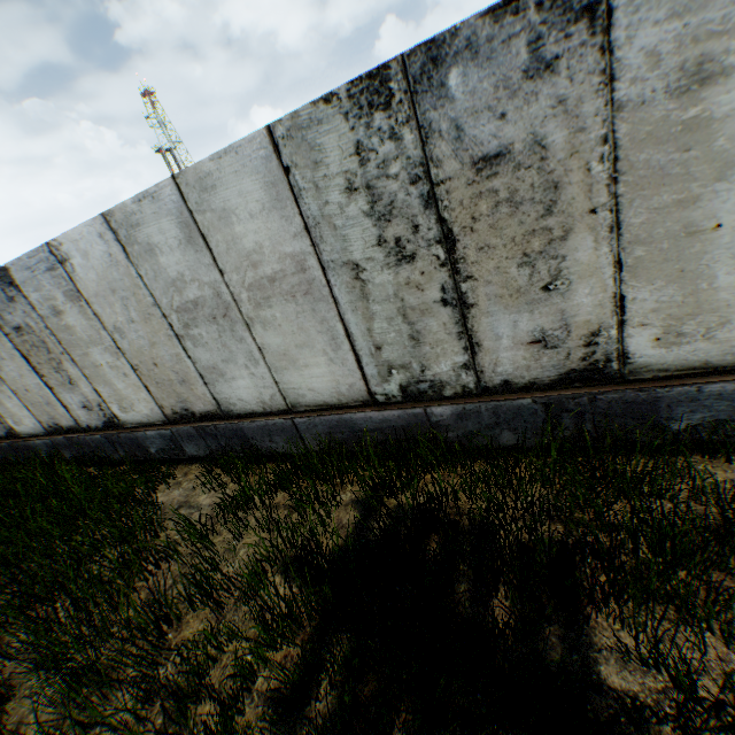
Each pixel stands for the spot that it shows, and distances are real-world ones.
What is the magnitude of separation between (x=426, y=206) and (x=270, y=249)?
1.64 m

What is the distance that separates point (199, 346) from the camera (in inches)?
189

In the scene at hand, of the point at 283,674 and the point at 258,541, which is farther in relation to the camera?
the point at 258,541

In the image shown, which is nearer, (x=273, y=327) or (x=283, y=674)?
(x=283, y=674)

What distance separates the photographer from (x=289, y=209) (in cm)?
347

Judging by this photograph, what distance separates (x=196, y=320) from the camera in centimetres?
458

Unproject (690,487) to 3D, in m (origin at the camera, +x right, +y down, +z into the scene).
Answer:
(2.74, 1.02, 3.12)

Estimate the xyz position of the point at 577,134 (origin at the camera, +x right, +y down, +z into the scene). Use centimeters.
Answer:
(145, -161, 254)

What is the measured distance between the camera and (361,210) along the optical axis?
3.26 meters

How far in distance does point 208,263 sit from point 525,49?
3.39 m

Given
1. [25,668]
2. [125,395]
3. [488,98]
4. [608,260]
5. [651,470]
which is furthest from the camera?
[125,395]

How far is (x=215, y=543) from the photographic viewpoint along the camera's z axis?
14.5 feet

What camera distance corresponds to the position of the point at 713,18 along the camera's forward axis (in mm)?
2094

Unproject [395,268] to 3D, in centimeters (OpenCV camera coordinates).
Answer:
(26, -93, 343)

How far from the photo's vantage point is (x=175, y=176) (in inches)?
145

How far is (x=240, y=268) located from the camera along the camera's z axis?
398 centimetres

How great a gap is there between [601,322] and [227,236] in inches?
143

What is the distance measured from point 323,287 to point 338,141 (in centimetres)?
130

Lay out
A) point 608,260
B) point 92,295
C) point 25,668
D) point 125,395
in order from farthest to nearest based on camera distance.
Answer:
1. point 125,395
2. point 92,295
3. point 25,668
4. point 608,260

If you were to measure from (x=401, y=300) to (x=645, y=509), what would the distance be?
8.66ft

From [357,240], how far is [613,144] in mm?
2017

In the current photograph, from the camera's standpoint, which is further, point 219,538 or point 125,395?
point 125,395

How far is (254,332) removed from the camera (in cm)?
438
